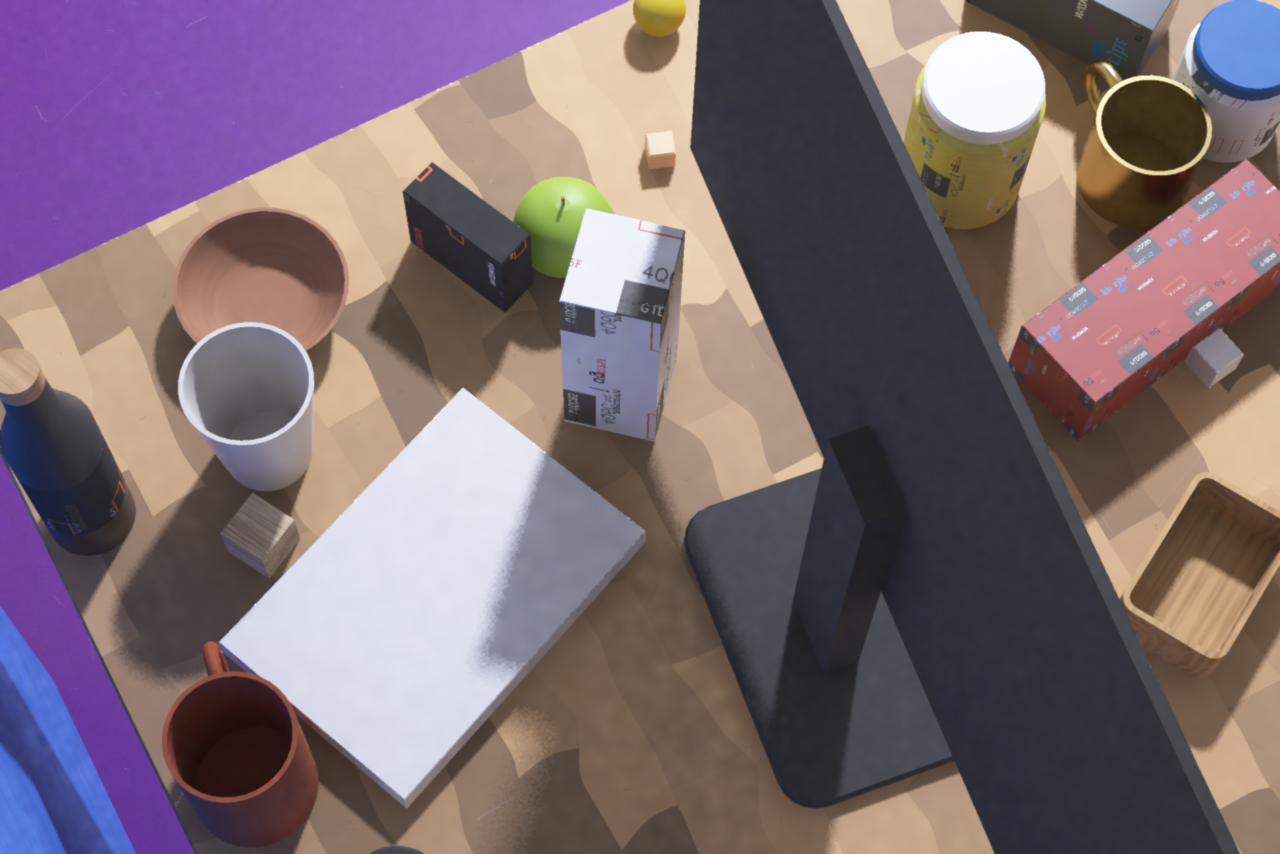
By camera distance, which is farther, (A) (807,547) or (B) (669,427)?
(B) (669,427)

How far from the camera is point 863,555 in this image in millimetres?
1353

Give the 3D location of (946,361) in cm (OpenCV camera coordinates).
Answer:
(14.9, -3.2, 114.7)

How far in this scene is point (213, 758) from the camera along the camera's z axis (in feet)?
5.015

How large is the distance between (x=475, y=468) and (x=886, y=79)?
0.438m

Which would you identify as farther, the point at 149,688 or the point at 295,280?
the point at 295,280

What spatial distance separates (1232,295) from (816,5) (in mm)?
554

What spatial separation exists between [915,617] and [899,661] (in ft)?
0.614

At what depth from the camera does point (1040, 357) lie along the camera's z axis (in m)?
1.600

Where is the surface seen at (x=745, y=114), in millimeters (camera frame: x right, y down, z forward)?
(62, -184, 1381)

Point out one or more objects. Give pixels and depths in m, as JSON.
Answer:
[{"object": "cube", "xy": [260, 535], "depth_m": 1.558}, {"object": "bowl", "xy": [262, 276], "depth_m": 1.670}]

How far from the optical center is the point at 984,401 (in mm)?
1108

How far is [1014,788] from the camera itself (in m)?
1.281

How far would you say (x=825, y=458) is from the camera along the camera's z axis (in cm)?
134.6

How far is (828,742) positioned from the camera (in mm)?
1532

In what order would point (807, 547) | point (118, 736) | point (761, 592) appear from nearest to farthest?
point (807, 547), point (761, 592), point (118, 736)

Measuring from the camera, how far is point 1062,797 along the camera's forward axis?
1195 mm

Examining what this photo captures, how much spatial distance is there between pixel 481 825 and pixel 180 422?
35.6 centimetres
